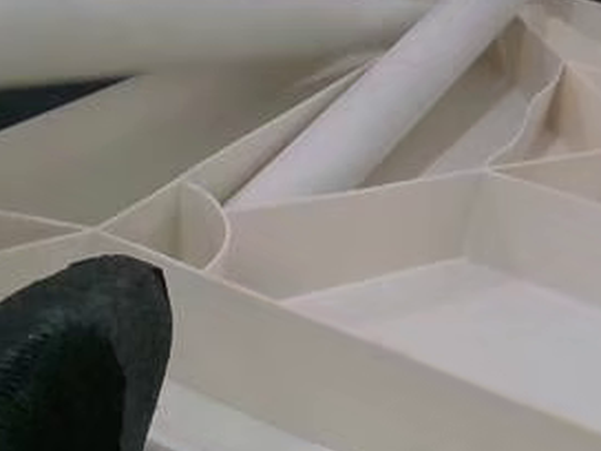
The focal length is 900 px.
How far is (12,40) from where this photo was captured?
198mm

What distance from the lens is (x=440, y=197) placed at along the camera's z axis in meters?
0.250

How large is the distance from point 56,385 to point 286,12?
23.9cm

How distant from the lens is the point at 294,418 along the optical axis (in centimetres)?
17.8

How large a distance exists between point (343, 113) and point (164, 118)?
5.5cm

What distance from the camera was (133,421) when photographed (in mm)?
94

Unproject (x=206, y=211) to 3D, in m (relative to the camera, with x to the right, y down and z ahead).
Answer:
(-0.022, -0.004, 0.218)

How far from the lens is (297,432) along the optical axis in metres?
0.177

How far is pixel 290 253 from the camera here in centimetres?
22.6

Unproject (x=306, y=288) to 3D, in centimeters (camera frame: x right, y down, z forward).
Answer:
(0.2, 1.6, 22.9)

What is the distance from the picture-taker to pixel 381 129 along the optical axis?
0.916 feet

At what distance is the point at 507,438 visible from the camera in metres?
0.162

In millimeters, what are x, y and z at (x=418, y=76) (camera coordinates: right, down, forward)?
(42, -52, 309)

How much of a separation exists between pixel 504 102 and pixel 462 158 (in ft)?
0.212

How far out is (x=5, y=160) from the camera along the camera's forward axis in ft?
0.732
